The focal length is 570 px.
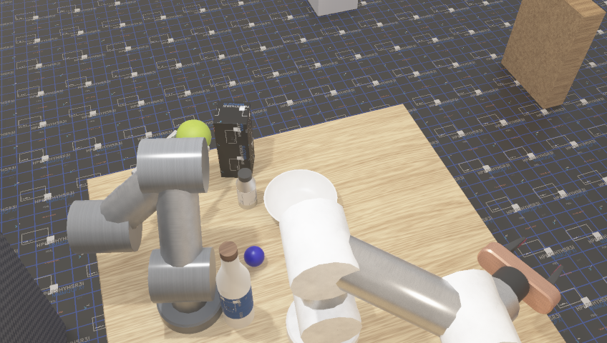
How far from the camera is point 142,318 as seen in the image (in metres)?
1.090

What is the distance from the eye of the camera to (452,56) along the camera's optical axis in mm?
2634

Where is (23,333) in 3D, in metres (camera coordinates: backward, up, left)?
(-1.340, -0.384, 0.662)

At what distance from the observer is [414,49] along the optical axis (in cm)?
266.7

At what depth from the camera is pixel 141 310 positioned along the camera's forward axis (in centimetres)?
110.1

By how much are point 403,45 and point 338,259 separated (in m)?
2.069

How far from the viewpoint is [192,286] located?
3.217 ft

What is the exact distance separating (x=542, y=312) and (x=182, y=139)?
65.5 centimetres

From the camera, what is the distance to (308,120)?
234.7cm

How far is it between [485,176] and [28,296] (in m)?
1.593

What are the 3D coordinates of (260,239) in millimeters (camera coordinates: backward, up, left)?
(-1211, -146, 91)

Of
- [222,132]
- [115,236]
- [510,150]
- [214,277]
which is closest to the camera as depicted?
[115,236]

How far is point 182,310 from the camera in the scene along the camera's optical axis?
1.054 metres

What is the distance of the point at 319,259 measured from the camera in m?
0.794

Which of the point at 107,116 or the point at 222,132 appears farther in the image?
the point at 107,116

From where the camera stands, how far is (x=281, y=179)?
4.212 feet

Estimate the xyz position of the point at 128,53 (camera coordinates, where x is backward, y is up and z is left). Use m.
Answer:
(-2.633, 0.551, 0.815)

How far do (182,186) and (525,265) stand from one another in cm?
58.2

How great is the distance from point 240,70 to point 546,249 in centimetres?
147.1

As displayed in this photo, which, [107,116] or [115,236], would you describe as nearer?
[115,236]

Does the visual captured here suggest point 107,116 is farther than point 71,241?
Yes

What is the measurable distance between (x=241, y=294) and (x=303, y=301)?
0.365 feet

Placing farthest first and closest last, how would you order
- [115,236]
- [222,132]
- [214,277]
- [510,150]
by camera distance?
1. [510,150]
2. [222,132]
3. [214,277]
4. [115,236]
